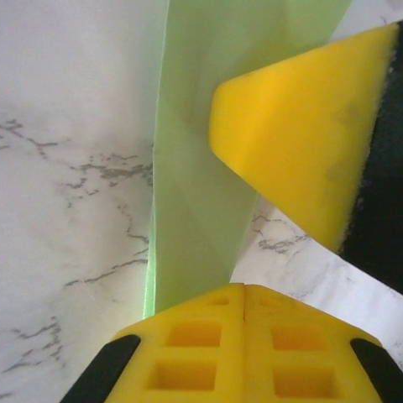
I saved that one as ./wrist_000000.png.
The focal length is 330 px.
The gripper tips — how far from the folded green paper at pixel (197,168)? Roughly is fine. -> 4 cm
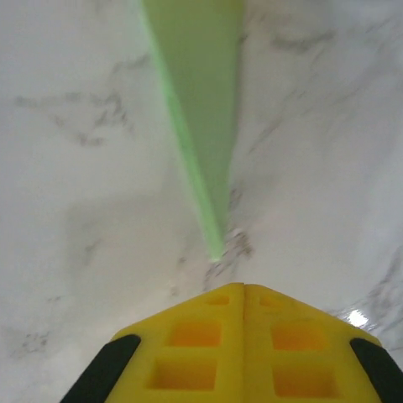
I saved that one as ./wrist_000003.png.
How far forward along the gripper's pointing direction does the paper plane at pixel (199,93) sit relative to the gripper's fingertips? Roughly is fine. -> 4 cm
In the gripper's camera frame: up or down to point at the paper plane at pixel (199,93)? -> up
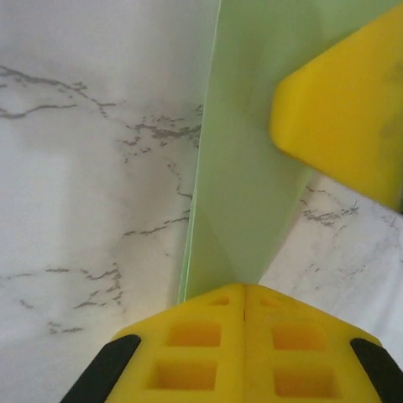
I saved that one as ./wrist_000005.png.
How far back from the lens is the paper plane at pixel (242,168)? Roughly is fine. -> 9 cm
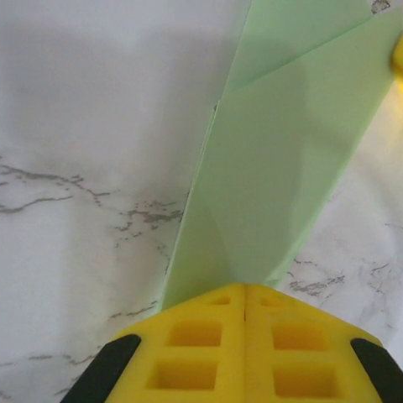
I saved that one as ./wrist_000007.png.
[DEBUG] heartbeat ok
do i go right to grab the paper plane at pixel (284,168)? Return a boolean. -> true
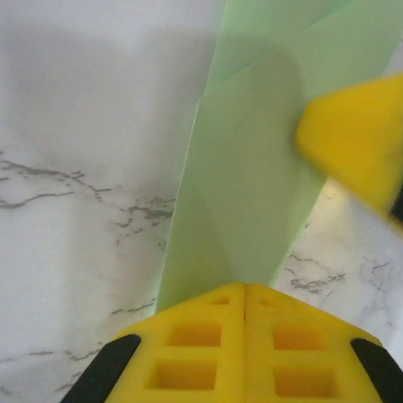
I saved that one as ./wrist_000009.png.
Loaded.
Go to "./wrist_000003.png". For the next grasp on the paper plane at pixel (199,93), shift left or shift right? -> left
